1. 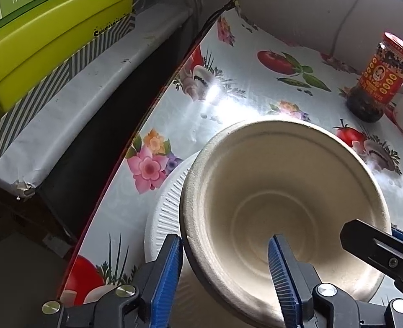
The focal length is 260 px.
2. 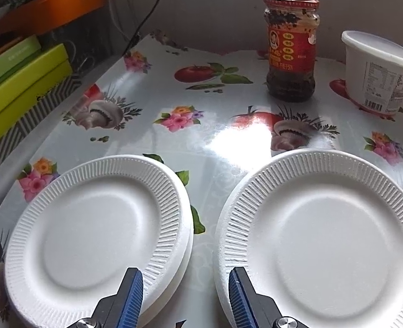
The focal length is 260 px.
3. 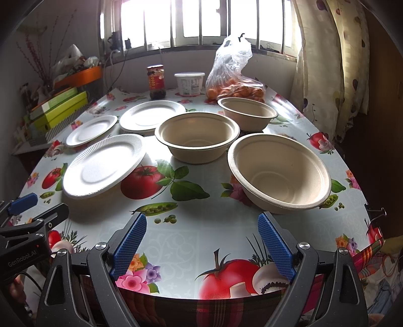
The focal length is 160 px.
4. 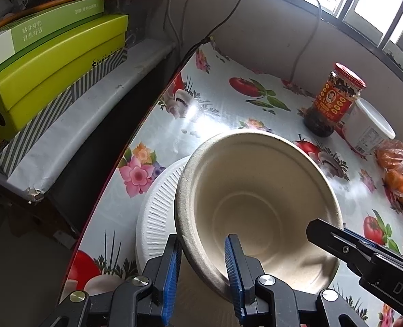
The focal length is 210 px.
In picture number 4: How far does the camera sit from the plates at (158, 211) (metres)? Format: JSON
{"answer_m": 0.169}

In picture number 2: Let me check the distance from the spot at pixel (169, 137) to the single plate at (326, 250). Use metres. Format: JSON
{"answer_m": 0.199}

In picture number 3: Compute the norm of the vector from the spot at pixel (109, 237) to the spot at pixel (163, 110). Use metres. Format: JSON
{"answer_m": 0.363}

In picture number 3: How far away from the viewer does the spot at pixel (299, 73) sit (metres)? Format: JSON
{"answer_m": 0.531}

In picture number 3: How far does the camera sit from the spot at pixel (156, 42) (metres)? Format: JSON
{"answer_m": 0.584}

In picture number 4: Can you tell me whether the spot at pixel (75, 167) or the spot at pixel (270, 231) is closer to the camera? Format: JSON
{"answer": "spot at pixel (270, 231)"}

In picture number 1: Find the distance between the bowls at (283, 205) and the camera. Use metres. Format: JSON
{"answer_m": 0.179}

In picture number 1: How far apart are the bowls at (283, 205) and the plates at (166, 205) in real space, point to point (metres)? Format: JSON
{"answer_m": 0.085}

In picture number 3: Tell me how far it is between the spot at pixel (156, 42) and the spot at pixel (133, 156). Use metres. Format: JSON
{"answer_m": 0.753}

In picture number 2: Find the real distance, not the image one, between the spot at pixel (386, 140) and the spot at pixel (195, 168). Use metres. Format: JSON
{"answer_m": 0.231}

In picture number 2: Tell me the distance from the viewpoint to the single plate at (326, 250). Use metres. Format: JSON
{"answer_m": 0.162}

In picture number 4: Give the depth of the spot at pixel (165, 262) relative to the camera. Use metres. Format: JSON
{"answer_m": 0.090}

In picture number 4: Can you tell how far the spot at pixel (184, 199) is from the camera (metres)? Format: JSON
{"answer_m": 0.112}

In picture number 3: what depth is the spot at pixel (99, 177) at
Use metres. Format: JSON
{"answer_m": 0.213}

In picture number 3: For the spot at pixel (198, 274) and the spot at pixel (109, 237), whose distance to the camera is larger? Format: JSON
{"answer": "spot at pixel (109, 237)"}

